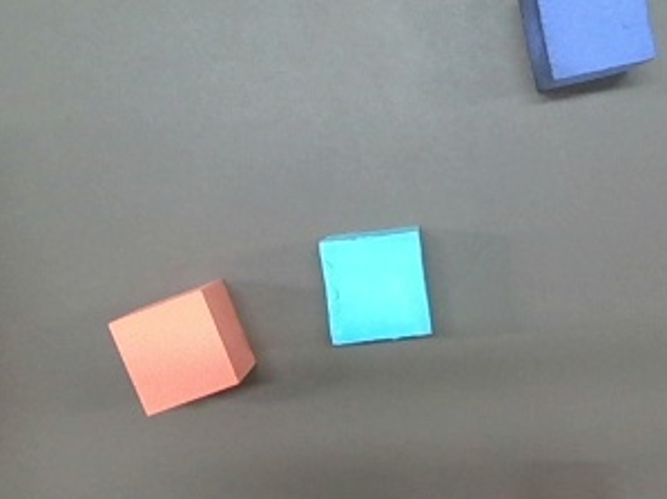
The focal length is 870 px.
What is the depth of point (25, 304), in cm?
56.1
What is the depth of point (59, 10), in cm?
53.0
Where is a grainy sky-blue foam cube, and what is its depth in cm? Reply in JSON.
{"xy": [585, 12], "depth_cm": 47.2}
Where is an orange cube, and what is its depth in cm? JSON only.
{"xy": [184, 346], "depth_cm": 50.1}
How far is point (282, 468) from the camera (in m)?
0.580
